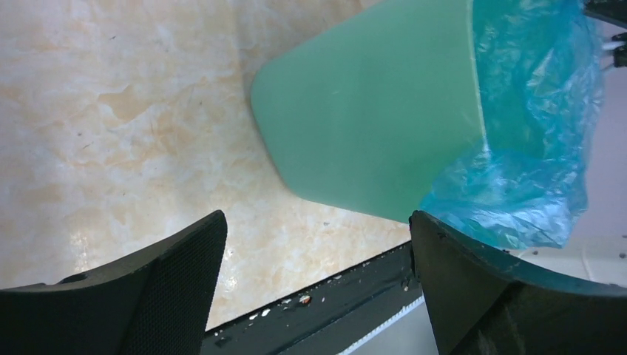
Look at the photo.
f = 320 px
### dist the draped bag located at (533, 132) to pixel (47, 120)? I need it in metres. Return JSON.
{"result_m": 0.390}

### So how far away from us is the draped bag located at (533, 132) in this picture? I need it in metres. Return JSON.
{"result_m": 0.255}

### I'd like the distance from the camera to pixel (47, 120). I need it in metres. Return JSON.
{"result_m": 0.252}

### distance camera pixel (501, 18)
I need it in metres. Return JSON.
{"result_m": 0.263}

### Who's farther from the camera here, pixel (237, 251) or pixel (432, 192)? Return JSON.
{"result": "pixel (237, 251)"}

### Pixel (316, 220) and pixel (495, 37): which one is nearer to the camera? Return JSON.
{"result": "pixel (495, 37)"}

